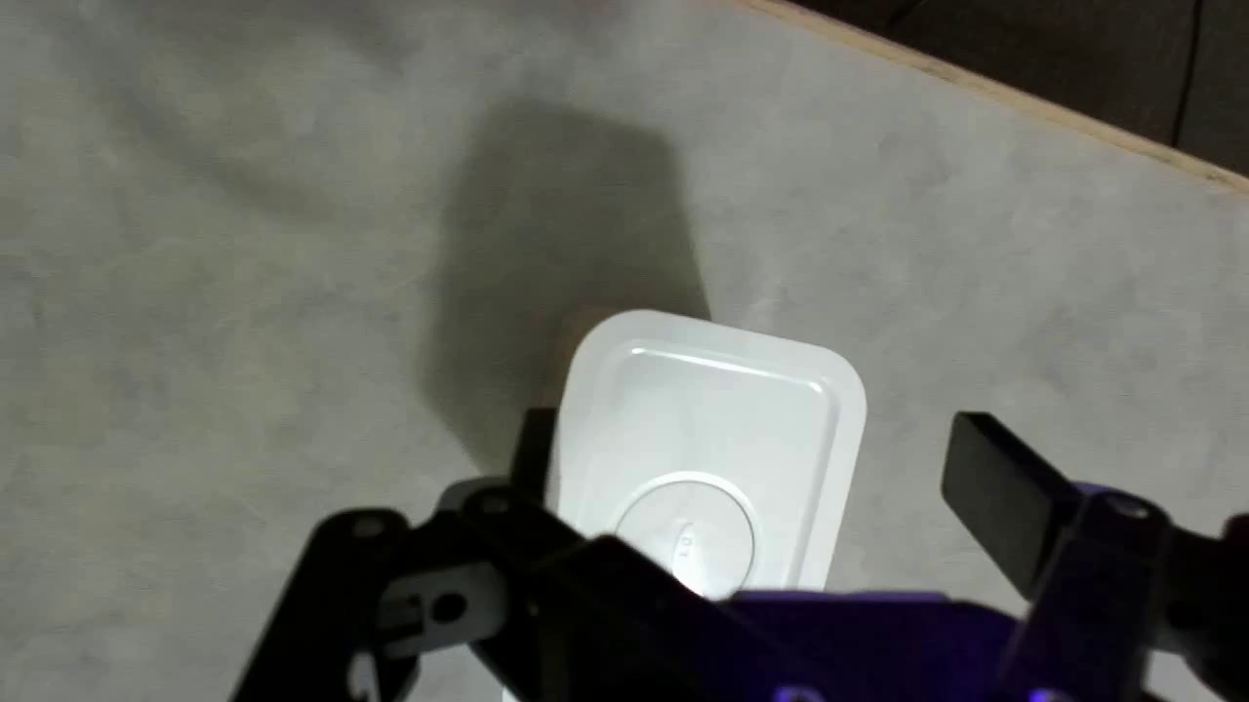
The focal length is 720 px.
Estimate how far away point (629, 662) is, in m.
0.081
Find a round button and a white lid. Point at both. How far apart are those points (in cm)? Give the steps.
Round button: at (683, 525), depth ≈ 24.3 cm
White lid: at (713, 412), depth ≈ 24.0 cm
Gap in the image plane ≈ 4.0 cm
Depth gap = 24.3 - 24.0 = 0.3 cm
Total distance = sqrt(gap in the image plane^2 + depth gap^2) = sqrt(4.0^2 + 0.3^2) = 4.0 cm
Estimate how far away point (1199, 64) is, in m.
1.312
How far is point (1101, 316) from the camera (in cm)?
44.0
